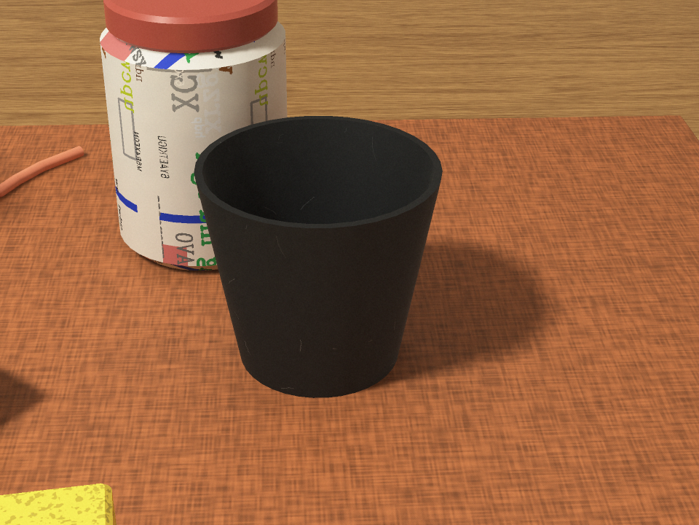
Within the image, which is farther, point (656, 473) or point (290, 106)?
point (290, 106)

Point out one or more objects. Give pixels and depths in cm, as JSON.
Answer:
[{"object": "jar", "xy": [182, 108], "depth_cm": 48.0}]

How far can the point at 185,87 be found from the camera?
0.475 metres

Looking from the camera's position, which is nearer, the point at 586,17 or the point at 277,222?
the point at 277,222

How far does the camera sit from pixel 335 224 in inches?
15.65

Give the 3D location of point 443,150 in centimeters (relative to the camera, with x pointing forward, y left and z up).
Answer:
(63.5, -5.1, 6.0)

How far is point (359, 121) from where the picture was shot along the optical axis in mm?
469

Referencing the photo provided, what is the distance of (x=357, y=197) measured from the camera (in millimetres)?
479

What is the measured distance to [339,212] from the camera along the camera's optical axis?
19.06 inches

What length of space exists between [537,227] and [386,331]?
15.1 cm

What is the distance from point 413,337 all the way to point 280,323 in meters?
0.078

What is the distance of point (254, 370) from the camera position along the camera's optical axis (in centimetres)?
45.6

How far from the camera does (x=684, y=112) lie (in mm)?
2313

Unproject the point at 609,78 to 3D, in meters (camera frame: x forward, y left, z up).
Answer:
(2.459, -0.545, 0.385)

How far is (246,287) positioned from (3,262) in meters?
0.161

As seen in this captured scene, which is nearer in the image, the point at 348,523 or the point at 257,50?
the point at 348,523

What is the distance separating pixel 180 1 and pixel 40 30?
2312 millimetres

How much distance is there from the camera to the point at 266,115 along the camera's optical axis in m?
0.500
